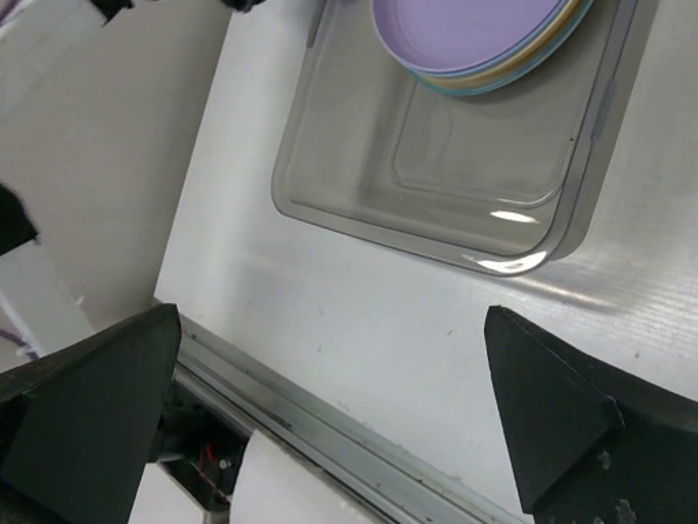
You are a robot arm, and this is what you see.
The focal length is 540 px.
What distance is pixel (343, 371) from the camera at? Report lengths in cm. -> Pixel (343, 371) appears at a camera distance of 53.3 cm.
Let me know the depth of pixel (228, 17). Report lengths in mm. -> Pixel (228, 17) is at a depth of 896 mm.
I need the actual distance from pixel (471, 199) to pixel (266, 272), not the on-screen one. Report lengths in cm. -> The estimated distance from pixel (266, 272) to pixel (471, 199) is 28.6 cm.
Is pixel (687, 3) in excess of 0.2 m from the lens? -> yes
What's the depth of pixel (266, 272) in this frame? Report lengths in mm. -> Pixel (266, 272) sits 651 mm from the camera.
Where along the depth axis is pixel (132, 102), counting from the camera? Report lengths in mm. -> The range from the camera to pixel (132, 102) is 828 mm.
